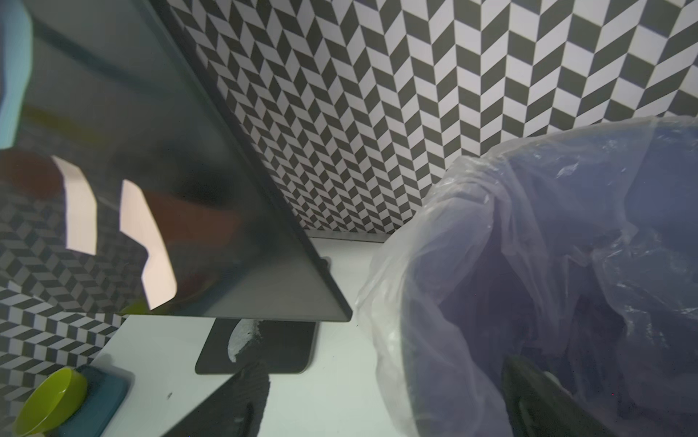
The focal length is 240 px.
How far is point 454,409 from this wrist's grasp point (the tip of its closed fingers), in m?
0.04

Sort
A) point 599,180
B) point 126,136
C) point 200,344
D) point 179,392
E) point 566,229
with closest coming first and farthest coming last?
1. point 126,136
2. point 599,180
3. point 566,229
4. point 179,392
5. point 200,344

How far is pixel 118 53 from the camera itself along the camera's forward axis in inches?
4.18

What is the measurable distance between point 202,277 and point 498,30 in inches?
13.85

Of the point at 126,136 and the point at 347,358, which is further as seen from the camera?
the point at 347,358

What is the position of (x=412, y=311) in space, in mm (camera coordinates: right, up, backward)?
(25, -41, -127)

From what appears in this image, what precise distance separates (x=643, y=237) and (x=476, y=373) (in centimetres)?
17.9

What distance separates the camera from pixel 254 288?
21.0 cm

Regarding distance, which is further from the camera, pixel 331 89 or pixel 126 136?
pixel 331 89

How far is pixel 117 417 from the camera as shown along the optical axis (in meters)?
0.47

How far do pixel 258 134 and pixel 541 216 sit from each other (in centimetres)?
42.8

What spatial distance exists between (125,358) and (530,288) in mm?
812

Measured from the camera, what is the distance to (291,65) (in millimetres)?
320

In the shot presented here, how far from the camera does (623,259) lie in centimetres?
19.3

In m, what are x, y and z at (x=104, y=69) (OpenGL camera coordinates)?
(-0.119, 0.067, -0.112)

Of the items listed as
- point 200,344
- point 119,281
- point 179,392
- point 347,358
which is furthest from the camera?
point 200,344

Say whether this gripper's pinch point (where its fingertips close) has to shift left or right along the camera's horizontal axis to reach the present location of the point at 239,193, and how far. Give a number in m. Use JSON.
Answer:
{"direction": "left", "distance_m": 0.079}

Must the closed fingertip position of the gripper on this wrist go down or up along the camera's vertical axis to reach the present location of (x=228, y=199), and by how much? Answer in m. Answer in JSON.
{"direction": "up", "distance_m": 0.067}

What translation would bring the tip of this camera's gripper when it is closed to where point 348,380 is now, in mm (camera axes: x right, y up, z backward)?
(-30, -172, -288)

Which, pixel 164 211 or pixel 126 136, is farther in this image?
pixel 164 211

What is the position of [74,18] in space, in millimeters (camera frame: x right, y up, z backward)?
(-118, 79, -100)

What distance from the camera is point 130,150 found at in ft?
0.46

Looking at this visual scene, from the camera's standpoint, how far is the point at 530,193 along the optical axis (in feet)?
0.60

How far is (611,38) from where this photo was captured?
0.704 feet

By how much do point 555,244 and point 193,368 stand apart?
0.63 metres

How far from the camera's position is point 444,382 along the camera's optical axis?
0.361 feet

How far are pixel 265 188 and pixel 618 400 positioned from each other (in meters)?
0.35
